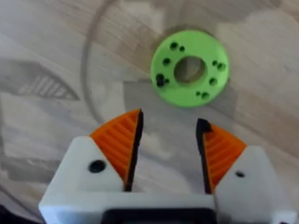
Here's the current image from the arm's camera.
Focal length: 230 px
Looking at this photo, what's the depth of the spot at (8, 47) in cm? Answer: 26.7 centimeters
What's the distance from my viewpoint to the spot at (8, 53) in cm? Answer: 27.0 centimeters
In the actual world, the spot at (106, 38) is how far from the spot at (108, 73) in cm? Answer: 4.0 centimeters
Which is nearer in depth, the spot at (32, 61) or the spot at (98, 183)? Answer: the spot at (98, 183)
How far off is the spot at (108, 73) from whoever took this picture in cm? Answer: 27.5 centimeters
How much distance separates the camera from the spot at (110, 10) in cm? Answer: 24.5 centimeters
